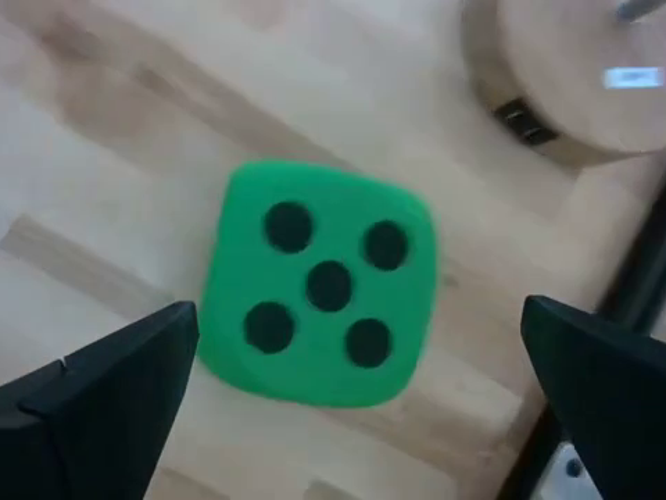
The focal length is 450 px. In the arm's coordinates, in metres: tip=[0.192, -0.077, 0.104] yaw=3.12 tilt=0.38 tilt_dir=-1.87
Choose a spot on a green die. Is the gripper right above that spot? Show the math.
Green die: at (317, 306)
Going straight down, the gripper lands at: (347, 305)
Offset right in the picture ≈ -0.010 m
Offset up in the picture ≈ 0.000 m
Picture right, in the arm's axes = (cos(yaw), sin(yaw)) = (cos(3.12), sin(3.12)) = (-1.000, 0.022)
Picture up, in the arm's axes = (-sin(yaw), cos(yaw)) = (-0.022, -1.000)
Move = offset right × picture right + offset up × picture up = -0.010 × (-1.000, 0.022) + 0.000 × (-0.022, -1.000) = (0.010, 0.000) m
New position = tip + move = (0.192, -0.077) + (0.010, 0.000) = (0.202, -0.077) m
Distance to move = √(0.010² + 0.000²) = 0.010 m
Lined up (within 0.02 m)? 0.010 < 0.02, so yes
